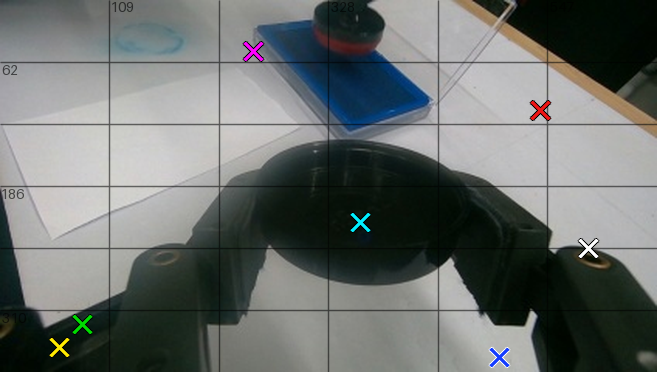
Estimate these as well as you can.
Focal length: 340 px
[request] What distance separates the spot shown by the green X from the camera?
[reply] I'd estimate 2.5 inches.
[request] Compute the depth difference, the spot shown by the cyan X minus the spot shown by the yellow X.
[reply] About 1.9 inches.
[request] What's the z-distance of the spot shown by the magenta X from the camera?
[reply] 11.1 inches.
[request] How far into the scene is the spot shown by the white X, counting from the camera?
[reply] Roughly 2.8 inches from the viewpoint.
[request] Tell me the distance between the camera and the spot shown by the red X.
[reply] 12.6 inches.
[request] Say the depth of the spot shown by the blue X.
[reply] It's 6.4 inches away.
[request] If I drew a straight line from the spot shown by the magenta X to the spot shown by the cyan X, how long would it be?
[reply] Roughly 8.8 inches.
